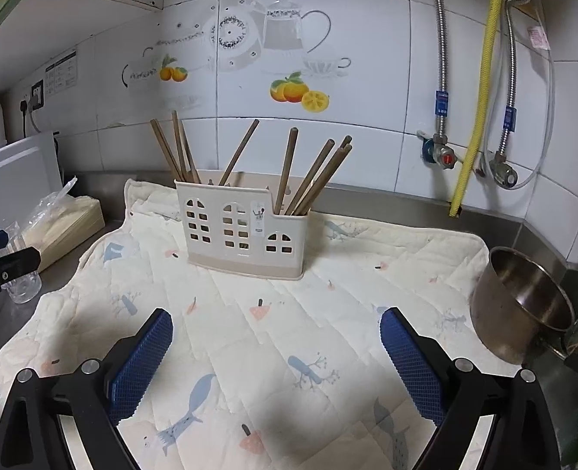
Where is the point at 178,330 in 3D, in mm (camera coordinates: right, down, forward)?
(-137, 119, 296)

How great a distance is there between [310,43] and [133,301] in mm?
484

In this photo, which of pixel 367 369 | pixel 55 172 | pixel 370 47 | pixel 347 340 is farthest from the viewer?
pixel 55 172

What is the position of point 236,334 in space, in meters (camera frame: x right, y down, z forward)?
(-0.062, 0.120, 0.301)

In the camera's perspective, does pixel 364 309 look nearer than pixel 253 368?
No

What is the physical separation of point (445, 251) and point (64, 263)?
0.737m

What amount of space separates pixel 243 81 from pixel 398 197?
33.4 centimetres

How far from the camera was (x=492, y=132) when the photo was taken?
0.338 metres

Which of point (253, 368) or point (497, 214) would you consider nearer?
point (253, 368)

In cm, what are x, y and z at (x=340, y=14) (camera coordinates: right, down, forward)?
(8.9, -35.8, 31.8)

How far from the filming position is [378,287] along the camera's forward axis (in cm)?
39.3

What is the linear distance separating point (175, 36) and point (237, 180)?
323 millimetres

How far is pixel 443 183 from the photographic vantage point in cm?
42.2

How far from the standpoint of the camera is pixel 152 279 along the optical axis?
37.4cm

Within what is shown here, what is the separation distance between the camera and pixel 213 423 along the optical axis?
197 millimetres

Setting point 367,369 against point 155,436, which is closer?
point 155,436

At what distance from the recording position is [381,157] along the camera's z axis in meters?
0.427

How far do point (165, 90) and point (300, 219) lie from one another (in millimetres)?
370

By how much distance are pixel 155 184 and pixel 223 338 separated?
340 millimetres

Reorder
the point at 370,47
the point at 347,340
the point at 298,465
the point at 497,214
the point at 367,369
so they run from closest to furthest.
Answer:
1. the point at 298,465
2. the point at 367,369
3. the point at 347,340
4. the point at 370,47
5. the point at 497,214

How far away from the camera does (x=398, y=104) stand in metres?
0.377

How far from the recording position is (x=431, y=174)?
0.420 m

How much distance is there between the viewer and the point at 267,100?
413 millimetres
